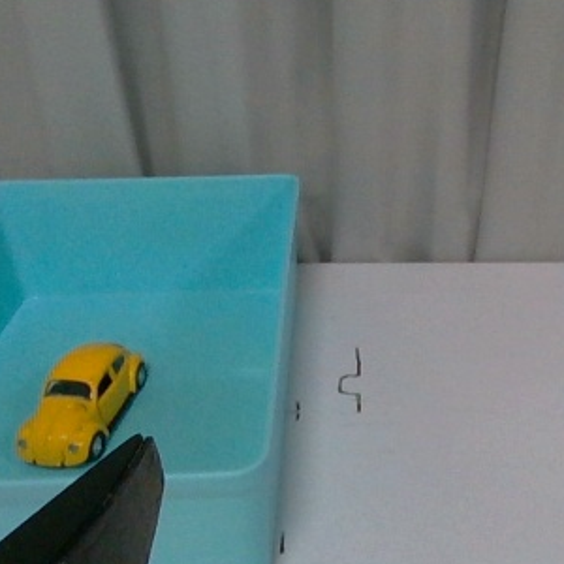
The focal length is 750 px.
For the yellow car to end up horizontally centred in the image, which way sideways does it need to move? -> Right
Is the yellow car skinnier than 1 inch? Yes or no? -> No
